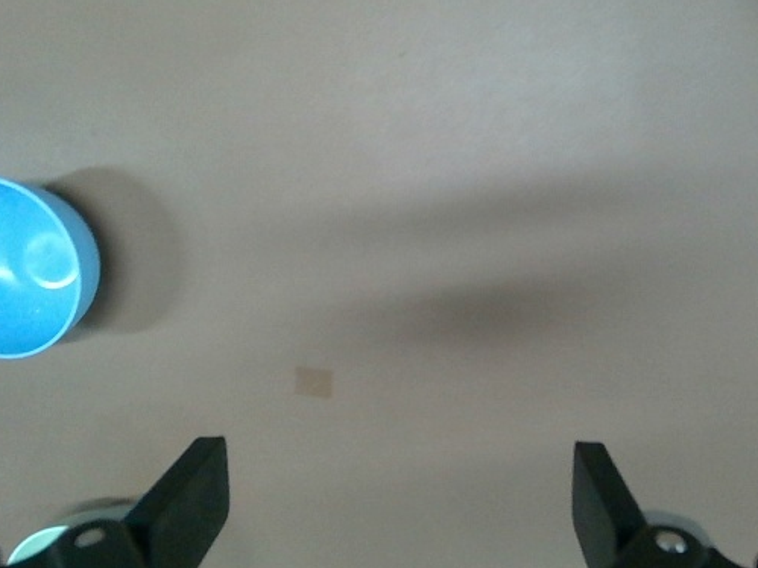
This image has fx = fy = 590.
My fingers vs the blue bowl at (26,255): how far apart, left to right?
Left 32.2 cm

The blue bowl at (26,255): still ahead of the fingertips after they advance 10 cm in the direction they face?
Yes

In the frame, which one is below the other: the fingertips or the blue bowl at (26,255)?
The fingertips

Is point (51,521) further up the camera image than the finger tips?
No

